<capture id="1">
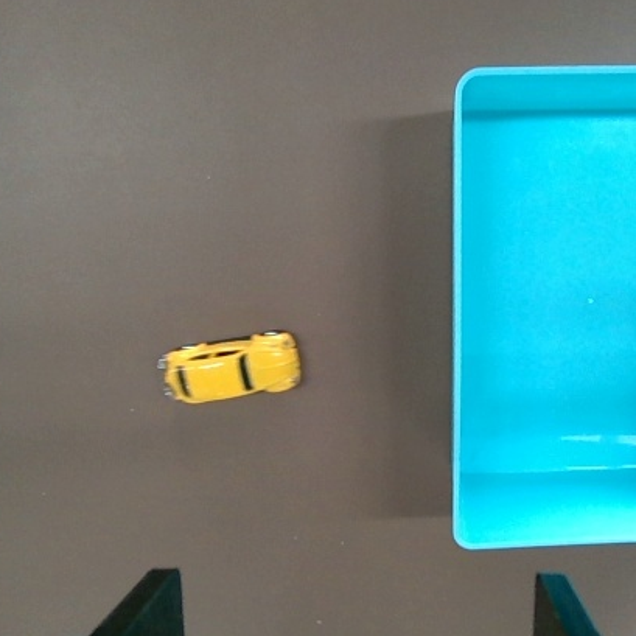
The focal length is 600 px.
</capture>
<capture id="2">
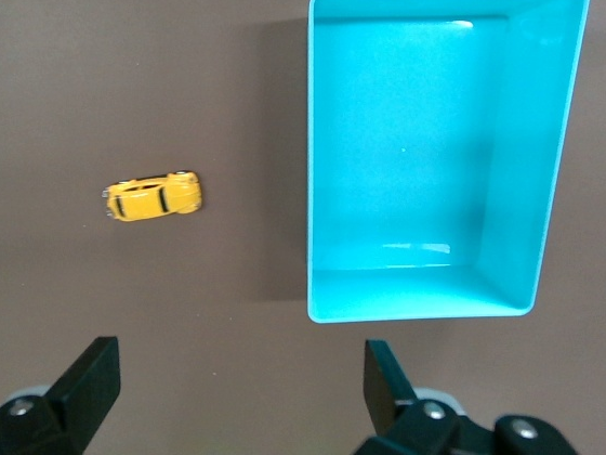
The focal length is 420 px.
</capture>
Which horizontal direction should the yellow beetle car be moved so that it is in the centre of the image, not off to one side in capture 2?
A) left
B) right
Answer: B
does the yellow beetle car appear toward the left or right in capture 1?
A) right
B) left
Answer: B
